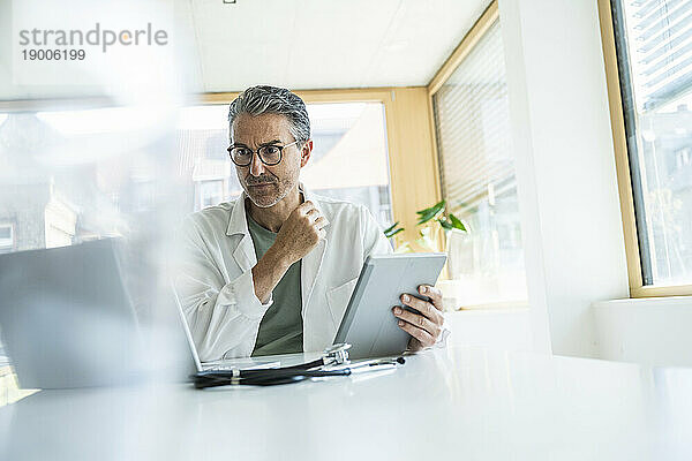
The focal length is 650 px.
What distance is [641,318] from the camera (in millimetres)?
2232

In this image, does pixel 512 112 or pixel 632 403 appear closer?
pixel 632 403

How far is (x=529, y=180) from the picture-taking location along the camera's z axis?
8.67 feet

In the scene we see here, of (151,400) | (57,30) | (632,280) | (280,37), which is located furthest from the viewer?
(280,37)

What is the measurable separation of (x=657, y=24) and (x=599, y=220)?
0.75 meters

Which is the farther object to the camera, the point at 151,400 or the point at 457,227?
the point at 457,227

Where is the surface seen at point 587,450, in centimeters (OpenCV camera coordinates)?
(9, 8, 25)

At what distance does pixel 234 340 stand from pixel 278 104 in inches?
28.4

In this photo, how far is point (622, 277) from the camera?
2.55 metres

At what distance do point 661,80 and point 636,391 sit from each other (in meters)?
2.24

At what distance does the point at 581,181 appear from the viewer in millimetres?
2582

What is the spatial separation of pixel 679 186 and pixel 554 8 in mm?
941

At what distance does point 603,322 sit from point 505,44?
4.06 feet

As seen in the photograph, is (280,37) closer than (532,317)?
No

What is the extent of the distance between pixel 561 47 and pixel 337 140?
205cm

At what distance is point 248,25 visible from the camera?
129 inches

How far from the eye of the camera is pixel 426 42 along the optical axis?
3648 mm

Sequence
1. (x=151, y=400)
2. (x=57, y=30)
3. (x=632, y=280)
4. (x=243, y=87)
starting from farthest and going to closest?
(x=243, y=87)
(x=632, y=280)
(x=151, y=400)
(x=57, y=30)

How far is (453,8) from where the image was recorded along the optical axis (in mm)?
3266

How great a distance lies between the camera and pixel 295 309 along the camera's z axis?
5.07 ft

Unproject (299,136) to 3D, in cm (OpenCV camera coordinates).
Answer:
(-12, -24, 168)

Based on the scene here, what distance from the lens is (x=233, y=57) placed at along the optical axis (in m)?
3.61

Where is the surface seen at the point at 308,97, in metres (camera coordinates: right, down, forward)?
(-0.25, -0.88, 4.31)
